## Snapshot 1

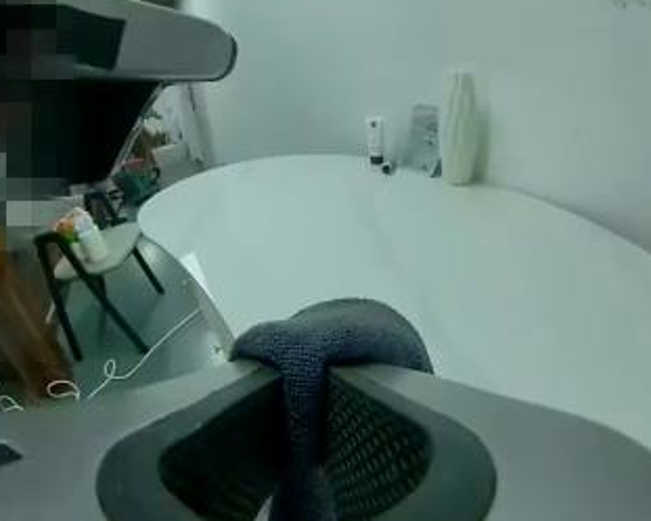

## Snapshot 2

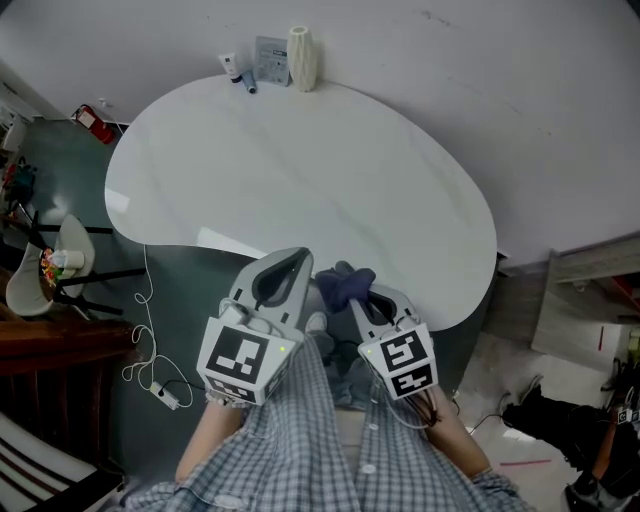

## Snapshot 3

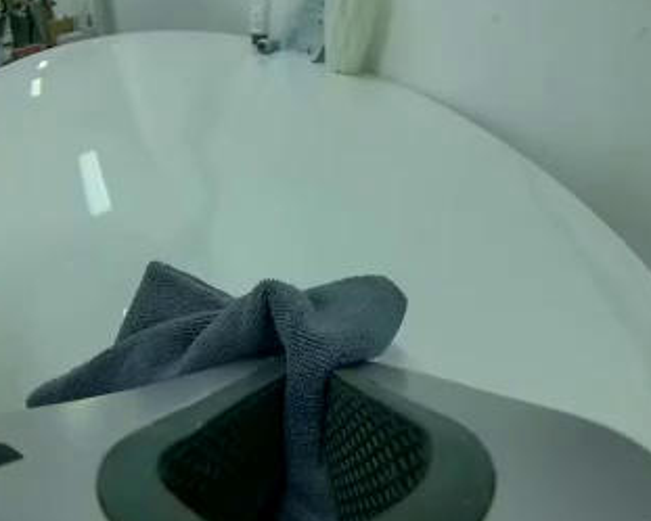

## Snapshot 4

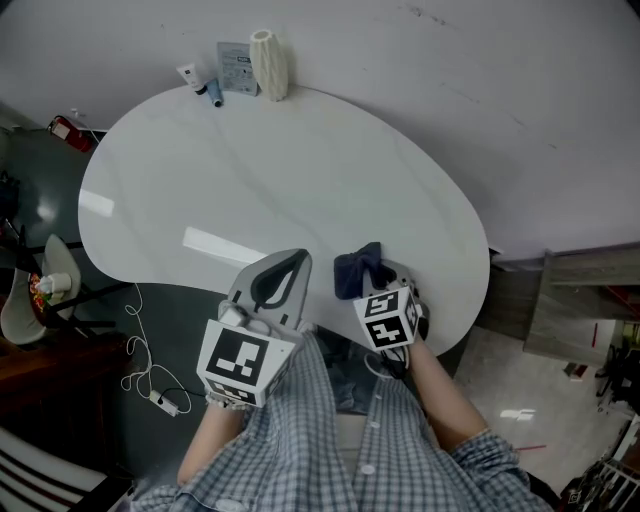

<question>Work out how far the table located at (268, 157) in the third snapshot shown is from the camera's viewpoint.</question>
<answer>It's 24.1 centimetres away.</answer>
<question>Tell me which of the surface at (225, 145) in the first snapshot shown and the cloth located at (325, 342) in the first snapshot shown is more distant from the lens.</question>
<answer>The surface at (225, 145) in the first snapshot shown is further away.</answer>
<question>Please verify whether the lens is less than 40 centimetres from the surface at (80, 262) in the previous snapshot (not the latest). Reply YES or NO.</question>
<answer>YES</answer>
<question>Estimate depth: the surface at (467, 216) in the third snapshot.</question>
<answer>Estimated at 22.2 centimetres.</answer>
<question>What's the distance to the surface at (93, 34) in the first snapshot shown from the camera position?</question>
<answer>7.3 centimetres, roughly.</answer>
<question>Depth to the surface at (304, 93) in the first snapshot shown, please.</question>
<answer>I'd say 104.3 centimetres.</answer>
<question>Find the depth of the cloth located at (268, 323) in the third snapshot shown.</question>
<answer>The depth is 10.6 centimetres.</answer>
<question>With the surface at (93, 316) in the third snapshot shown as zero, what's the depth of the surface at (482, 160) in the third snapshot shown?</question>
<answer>About 15.1 centimetres further away.</answer>
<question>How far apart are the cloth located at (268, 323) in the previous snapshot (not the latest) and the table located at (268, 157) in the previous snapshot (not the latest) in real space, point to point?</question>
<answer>roughly 17.1 centimetres</answer>
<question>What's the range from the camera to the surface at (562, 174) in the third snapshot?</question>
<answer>Looks like 30.9 centimetres.</answer>
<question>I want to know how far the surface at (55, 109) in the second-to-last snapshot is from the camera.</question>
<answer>Looks like 26.6 centimetres.</answer>
